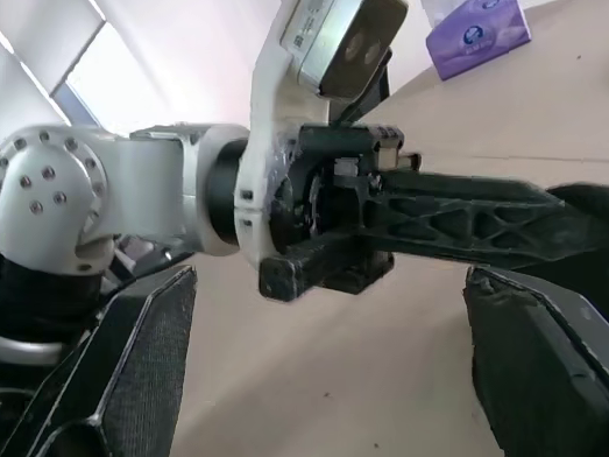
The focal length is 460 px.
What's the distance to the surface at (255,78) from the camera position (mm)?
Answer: 168 millimetres
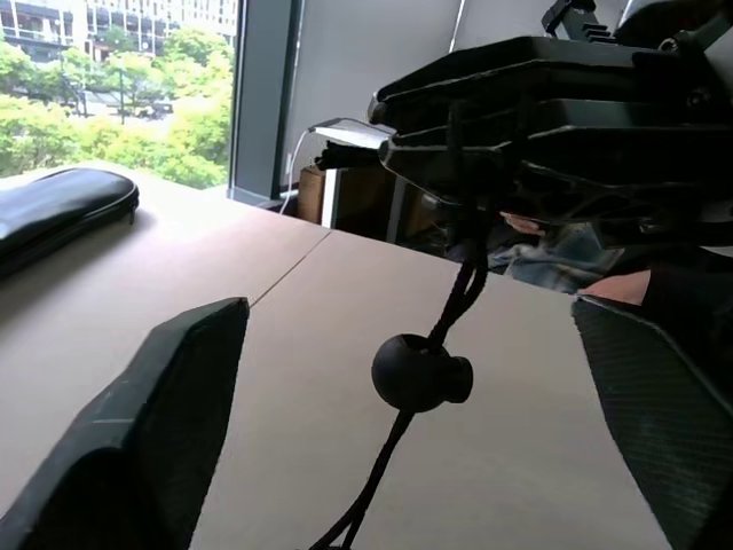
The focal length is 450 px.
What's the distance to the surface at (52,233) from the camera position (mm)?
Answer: 418 millimetres
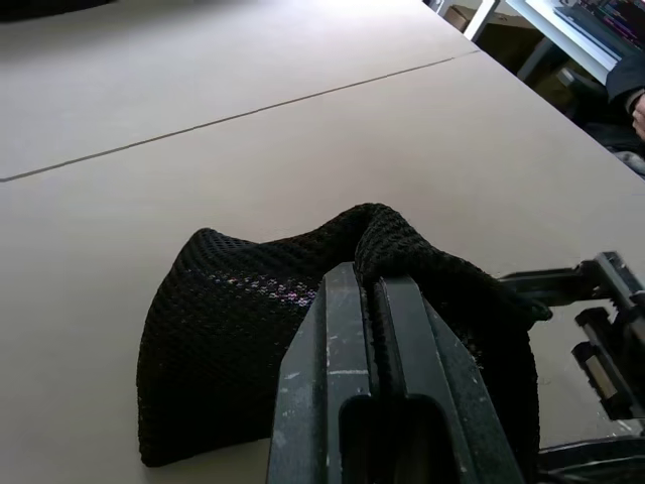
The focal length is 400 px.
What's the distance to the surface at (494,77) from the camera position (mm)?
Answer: 529 millimetres
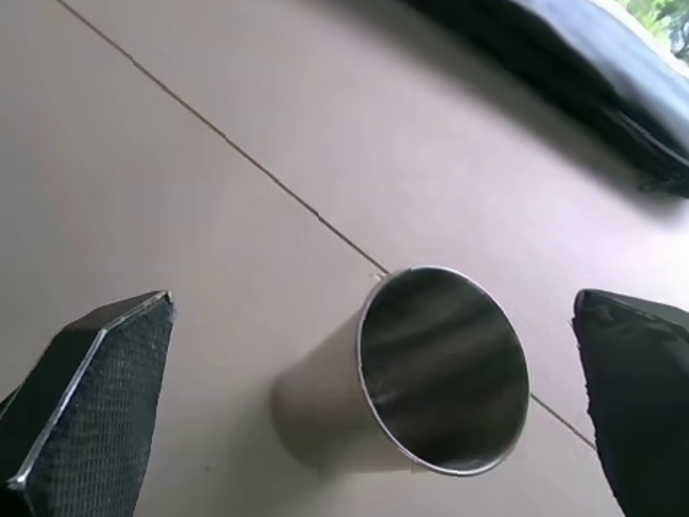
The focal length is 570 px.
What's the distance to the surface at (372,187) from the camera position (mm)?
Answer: 293 millimetres
